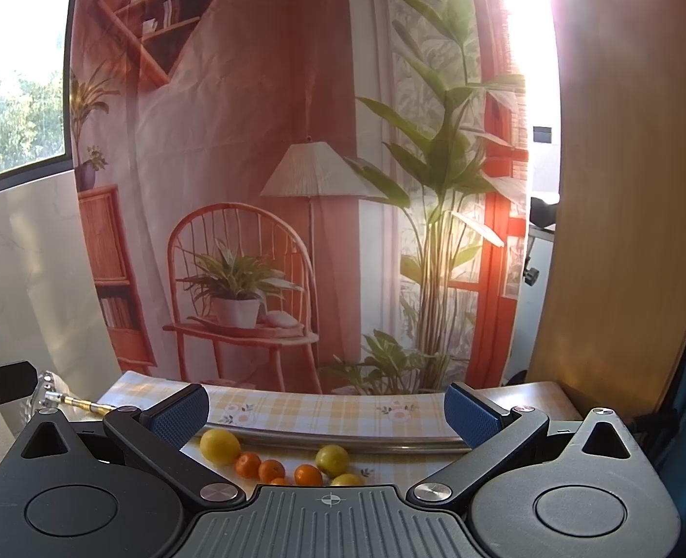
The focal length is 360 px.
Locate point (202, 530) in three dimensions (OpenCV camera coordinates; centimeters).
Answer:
(-2.2, 3.9, 4.4)

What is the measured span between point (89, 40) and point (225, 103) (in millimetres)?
569

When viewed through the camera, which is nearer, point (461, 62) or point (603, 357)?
point (603, 357)

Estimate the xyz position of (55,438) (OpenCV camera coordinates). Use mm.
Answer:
(-74, 40, 65)

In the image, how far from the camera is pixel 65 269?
1.072 m

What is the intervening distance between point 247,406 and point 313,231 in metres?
0.415

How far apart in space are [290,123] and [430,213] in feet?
1.191

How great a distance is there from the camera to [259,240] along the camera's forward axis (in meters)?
0.853

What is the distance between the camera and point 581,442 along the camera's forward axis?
0.211 feet

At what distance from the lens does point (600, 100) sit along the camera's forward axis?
0.448m

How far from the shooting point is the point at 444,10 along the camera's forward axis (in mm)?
606

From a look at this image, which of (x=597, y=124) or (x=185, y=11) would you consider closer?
(x=597, y=124)

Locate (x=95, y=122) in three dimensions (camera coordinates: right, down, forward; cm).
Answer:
(-69.7, -46.2, 79.2)

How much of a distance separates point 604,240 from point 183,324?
1045mm

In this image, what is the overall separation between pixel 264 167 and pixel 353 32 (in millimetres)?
368

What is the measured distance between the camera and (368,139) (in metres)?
0.738

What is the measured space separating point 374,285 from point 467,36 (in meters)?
0.619

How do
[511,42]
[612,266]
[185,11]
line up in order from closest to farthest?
[612,266] < [511,42] < [185,11]

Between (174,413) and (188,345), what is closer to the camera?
(174,413)

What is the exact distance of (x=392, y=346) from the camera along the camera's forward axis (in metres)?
0.901

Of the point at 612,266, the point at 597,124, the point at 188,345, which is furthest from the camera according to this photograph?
the point at 188,345

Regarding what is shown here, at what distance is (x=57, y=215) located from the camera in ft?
3.302

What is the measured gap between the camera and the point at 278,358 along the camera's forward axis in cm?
96.1
